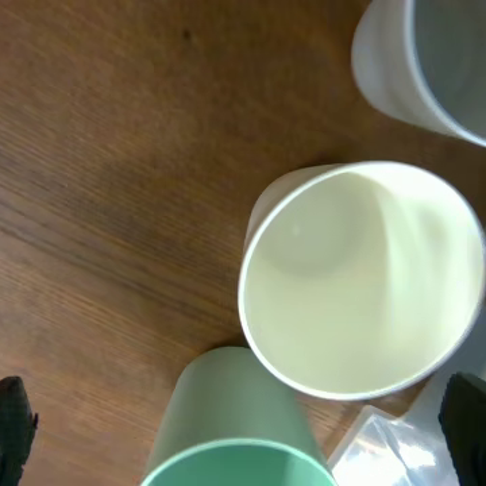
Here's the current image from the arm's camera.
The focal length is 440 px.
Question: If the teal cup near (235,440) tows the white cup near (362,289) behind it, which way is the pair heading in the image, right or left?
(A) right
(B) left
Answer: B

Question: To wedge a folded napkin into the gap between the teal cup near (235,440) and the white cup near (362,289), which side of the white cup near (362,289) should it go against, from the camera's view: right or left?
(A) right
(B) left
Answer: B

